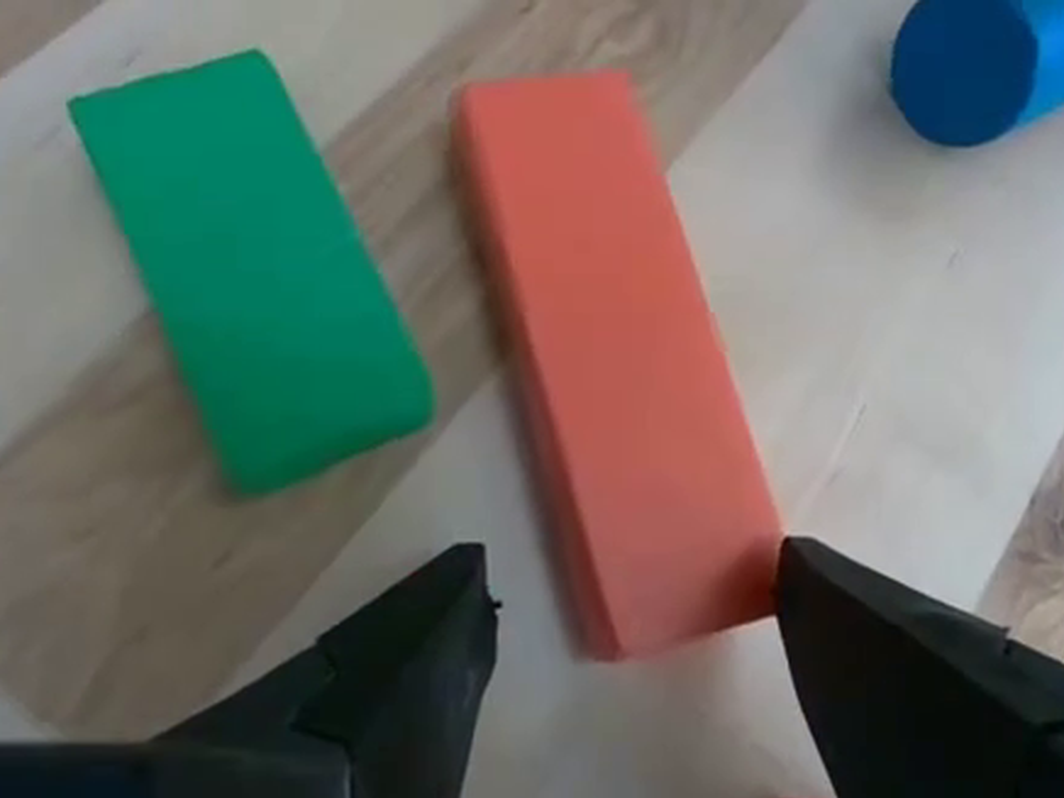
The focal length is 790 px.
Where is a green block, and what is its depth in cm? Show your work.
Pixel: (250, 269)
Endpoints: (152, 305), (352, 220)
Size in the image = sqrt((352 - 152)^2 + (305 - 220)^2) = 217 px
True size ≈ 2.9 cm
Depth = focal length * true size / size in the image = 790 * 2.9 / 217 = 10.6 cm
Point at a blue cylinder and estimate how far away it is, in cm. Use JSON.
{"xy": [1055, 59], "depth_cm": 13.3}
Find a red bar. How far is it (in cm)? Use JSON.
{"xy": [613, 367], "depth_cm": 11.3}
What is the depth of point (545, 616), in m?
0.117
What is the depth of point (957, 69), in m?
0.141
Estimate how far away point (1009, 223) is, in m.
0.153
